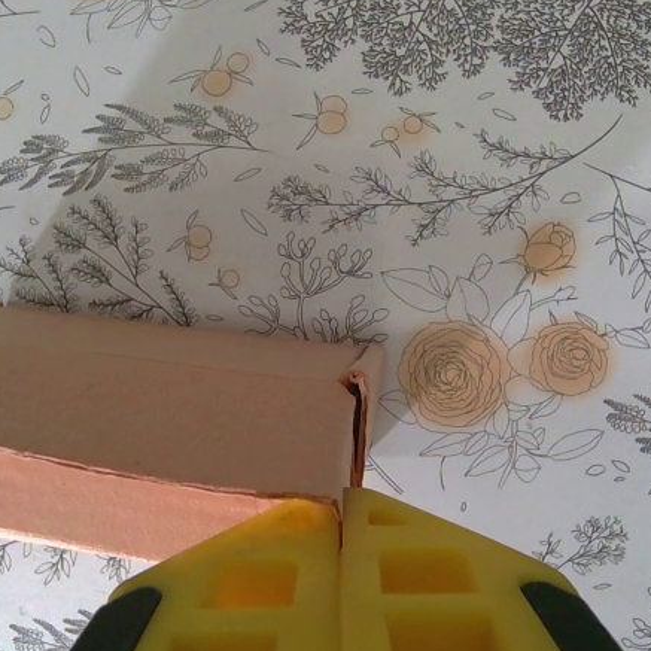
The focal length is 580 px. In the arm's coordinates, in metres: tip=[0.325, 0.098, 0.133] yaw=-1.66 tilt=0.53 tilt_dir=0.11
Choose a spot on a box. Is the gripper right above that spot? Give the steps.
Box: at (105, 435)
Spot straight below the gripper: (373, 425)
Error right in the image ≈ -0.050 m
Error up in the image ≈ 0.011 m
Image right, in the arm's axes = (cos(yaw), sin(yaw)) = (cos(-1.66), sin(-1.66)) = (-0.089, -0.996)
Image up, in the arm's axes = (-sin(yaw), cos(yaw)) = (0.996, -0.089)
Move = error right × image right + error up × image up = -0.050 × (-0.089, -0.996) + 0.011 × (0.996, -0.089) = (0.015, 0.049) m
Goal = tip + move = (0.325, 0.098) + (0.015, 0.049) = (0.340, 0.147) m
Length of the move = √(0.015² + 0.049²) = 0.051 m
Lined up (within 0.02 m)? 0.051 ≥ 0.02, so no
